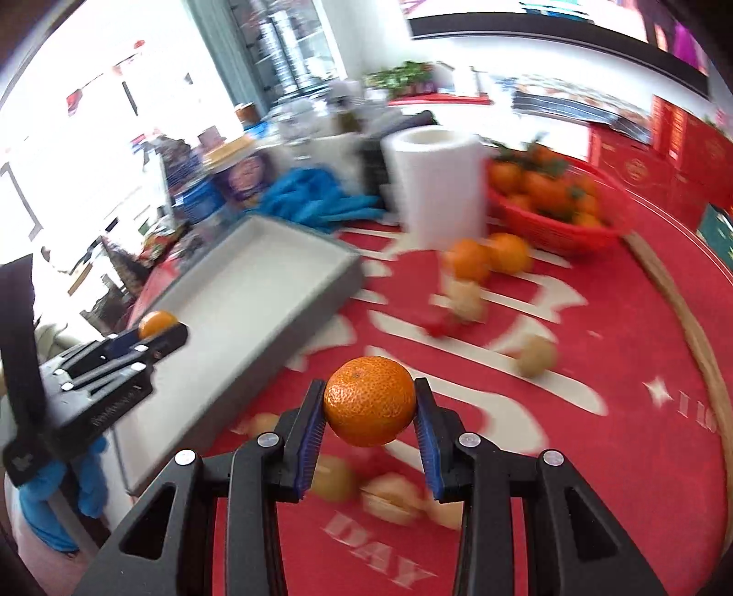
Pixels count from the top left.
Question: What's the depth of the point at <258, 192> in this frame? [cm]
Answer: Around 34.3 centimeters.

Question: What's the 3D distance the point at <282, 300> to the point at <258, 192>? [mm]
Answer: Straight line: 190 millimeters.

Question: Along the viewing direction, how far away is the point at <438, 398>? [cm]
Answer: It's 16.7 centimeters away.

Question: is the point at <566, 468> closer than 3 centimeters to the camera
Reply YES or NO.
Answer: NO.

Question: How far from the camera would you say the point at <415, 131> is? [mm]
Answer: 212 millimeters from the camera.

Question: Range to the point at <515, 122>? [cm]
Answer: The point at <515, 122> sits about 106.7 centimeters away.

